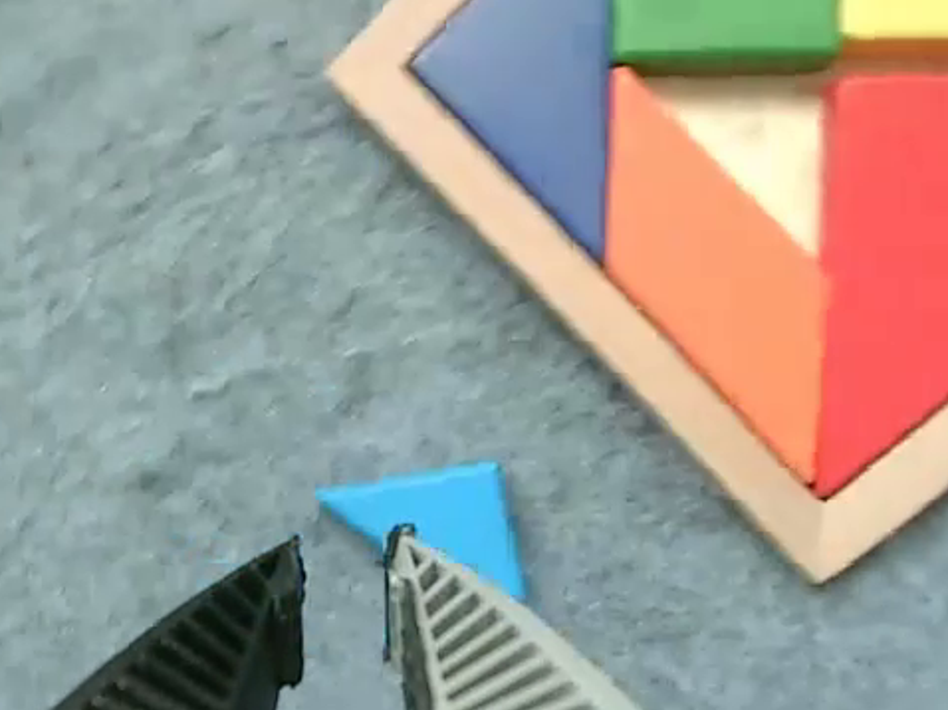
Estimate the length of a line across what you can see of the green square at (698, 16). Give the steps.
Actual size ≈ 3.4 cm
Edges: (615, 16), (837, 16)
Apparent size = 837 - 615 = 222 px
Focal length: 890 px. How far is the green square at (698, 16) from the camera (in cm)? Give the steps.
Distance = focal length × actual size / apparent size = 890 × 3.4 / 222 = 13.6 cm
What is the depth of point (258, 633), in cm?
11.0
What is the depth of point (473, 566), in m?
0.160
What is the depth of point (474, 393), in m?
0.165
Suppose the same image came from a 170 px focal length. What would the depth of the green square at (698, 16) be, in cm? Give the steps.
Distance = focal length × actual size / apparent size = 170 × 3.4 / 222 = 2.6 cm
